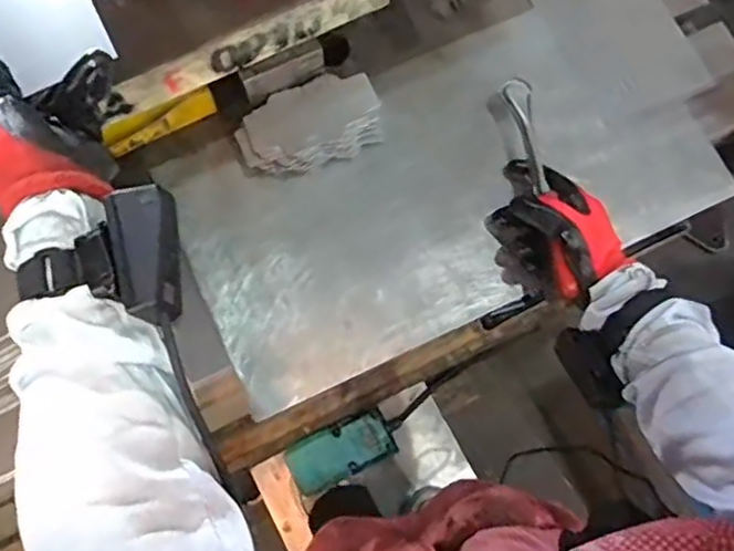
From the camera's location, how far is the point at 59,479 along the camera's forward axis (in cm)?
31.7

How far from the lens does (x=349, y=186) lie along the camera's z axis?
26.19 inches

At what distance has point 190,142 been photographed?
0.669m

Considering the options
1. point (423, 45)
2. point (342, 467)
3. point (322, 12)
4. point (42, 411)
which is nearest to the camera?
point (42, 411)

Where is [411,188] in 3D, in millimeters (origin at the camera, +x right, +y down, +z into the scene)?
(44, -85, 678)

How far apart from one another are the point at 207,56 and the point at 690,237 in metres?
1.562

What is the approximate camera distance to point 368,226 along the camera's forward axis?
2.151 ft

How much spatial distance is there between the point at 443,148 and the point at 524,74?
105mm

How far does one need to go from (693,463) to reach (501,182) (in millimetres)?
310

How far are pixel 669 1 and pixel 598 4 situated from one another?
0.350 ft

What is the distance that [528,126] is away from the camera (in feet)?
2.118

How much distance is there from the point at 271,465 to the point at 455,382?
40.9cm

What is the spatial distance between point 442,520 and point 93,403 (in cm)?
35.1

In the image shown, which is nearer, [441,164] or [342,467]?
[441,164]

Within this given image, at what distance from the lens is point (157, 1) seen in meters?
0.569

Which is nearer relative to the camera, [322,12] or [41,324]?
[41,324]

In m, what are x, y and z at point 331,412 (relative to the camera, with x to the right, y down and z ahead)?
(-0.071, 0.271, 1.379)

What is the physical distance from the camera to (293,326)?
626 mm

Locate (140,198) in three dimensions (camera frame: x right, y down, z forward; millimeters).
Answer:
(-121, -41, 372)

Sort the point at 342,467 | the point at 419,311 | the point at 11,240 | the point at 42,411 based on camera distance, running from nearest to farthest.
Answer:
1. the point at 42,411
2. the point at 11,240
3. the point at 419,311
4. the point at 342,467

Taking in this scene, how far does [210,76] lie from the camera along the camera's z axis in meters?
0.580

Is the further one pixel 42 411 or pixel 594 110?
pixel 594 110

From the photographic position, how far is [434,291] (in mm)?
640
